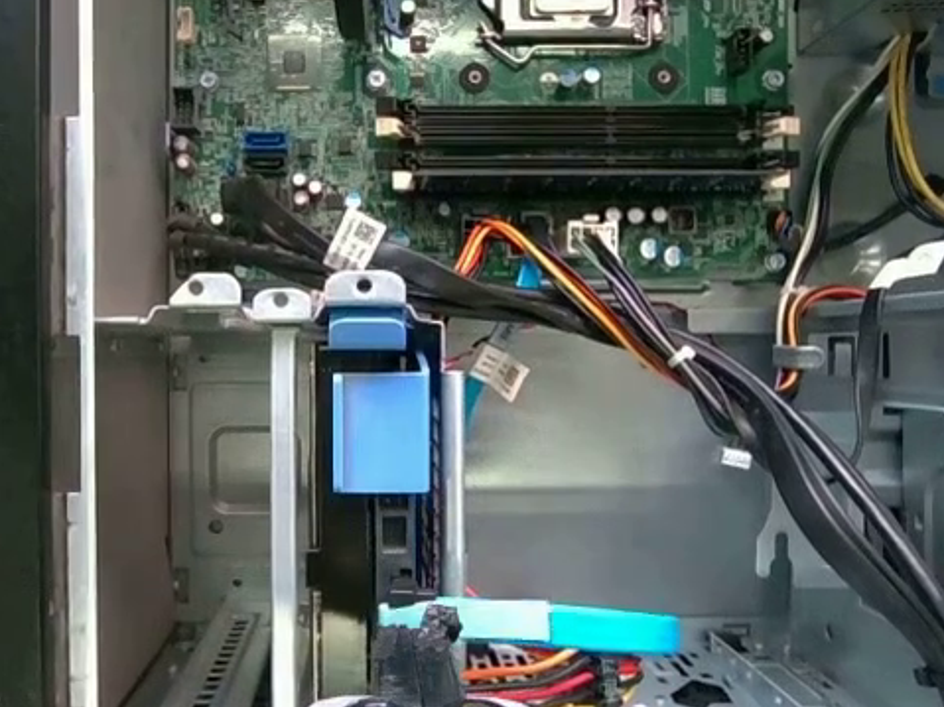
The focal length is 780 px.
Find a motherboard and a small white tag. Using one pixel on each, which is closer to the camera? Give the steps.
Motherboard: pixel (432, 50), depth ≈ 30.9 cm
Small white tag: pixel (497, 369), depth ≈ 27.5 cm
Comparison: 27.5 < 30.9
Answer: small white tag
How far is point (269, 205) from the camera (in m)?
0.253
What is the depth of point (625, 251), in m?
0.307
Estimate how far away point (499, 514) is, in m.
0.327
